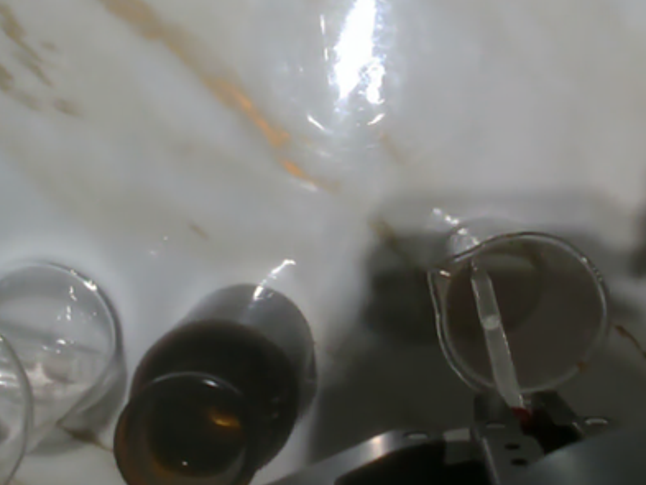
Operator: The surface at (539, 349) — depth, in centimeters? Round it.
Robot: Maybe 31 centimeters.
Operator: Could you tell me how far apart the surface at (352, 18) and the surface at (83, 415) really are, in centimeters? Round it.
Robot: roughly 20 centimeters
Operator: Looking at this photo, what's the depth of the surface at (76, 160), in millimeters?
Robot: Roughly 317 millimeters.
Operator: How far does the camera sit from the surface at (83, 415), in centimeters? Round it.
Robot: Somewhere near 33 centimeters.
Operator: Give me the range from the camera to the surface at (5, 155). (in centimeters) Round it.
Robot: Roughly 32 centimeters.
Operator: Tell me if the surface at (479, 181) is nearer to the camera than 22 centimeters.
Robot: no
